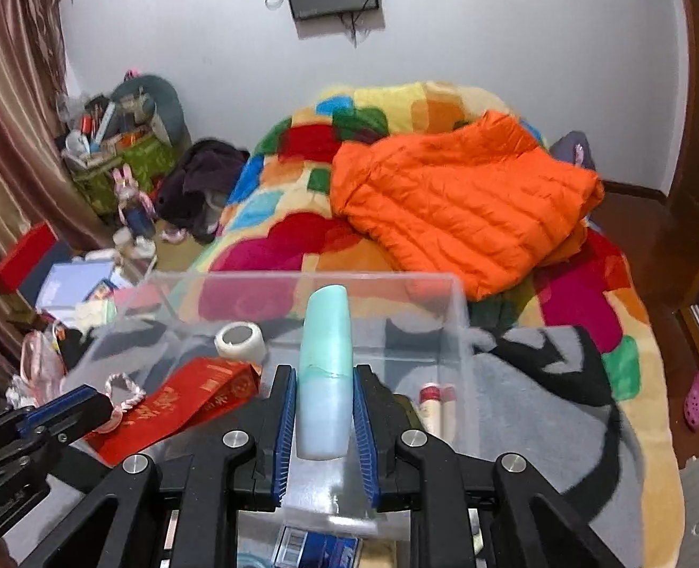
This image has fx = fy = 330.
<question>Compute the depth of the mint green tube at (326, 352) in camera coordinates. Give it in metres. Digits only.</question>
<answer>0.116</answer>
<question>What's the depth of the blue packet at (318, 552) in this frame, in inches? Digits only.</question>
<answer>5.3</answer>
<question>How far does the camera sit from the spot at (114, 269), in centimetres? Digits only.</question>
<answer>72.9</answer>
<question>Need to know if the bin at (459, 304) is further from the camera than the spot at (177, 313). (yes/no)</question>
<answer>no</answer>
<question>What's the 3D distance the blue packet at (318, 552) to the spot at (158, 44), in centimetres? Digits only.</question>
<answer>207.7</answer>
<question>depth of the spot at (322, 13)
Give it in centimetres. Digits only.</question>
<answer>110.2</answer>
